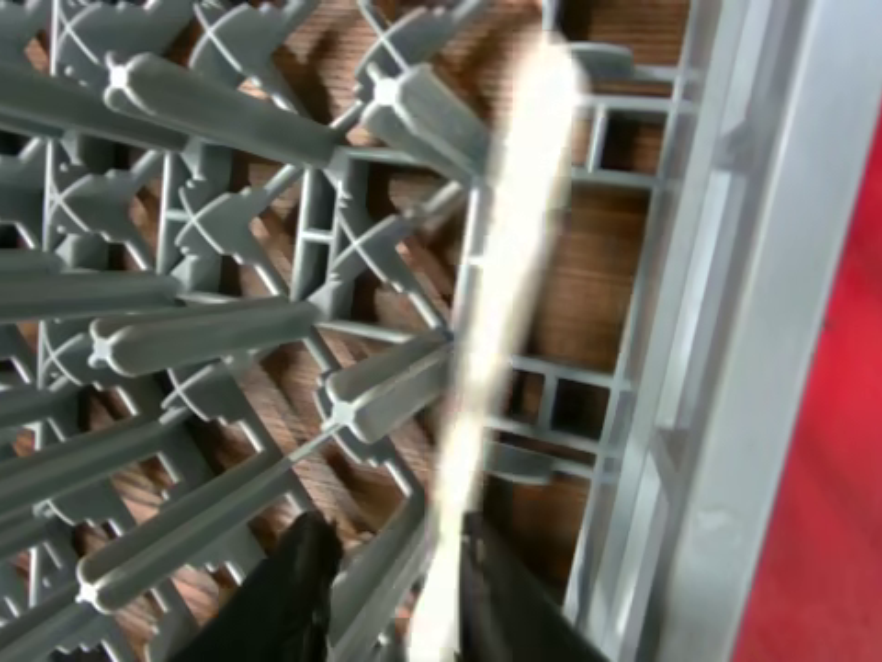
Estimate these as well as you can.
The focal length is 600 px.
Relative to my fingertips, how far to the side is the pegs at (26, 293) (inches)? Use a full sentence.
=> The lateral offset of the pegs at (26, 293) from the gripper fingertips is 3.7 in left.
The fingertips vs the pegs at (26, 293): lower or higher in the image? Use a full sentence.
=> In the image, the fingertips appear lower than the pegs at (26, 293).
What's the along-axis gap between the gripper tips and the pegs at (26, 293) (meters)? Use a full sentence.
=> Ignoring sideways offset, the pegs at (26, 293) is ahead of the fingertips along the approach axis by 0.070 m.
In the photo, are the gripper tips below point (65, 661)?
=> No.
